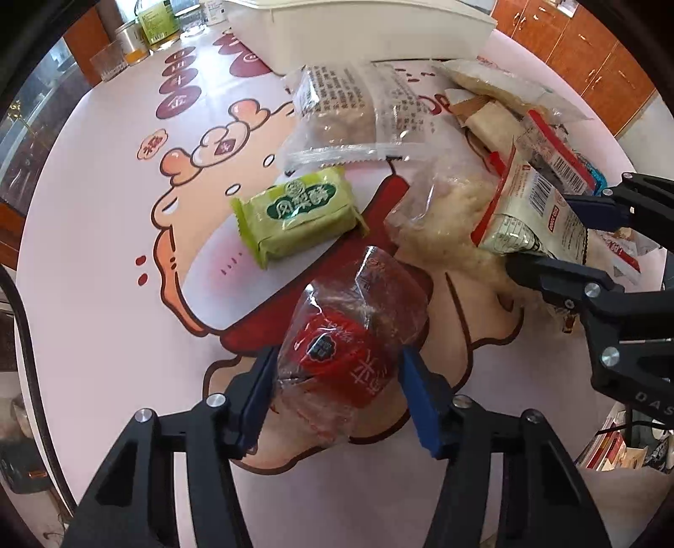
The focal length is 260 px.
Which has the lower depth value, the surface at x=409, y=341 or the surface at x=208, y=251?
The surface at x=409, y=341 is closest.

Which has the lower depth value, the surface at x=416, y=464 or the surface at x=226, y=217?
The surface at x=416, y=464 is closest.

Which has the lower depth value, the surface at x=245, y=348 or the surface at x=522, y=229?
The surface at x=522, y=229 is closest.

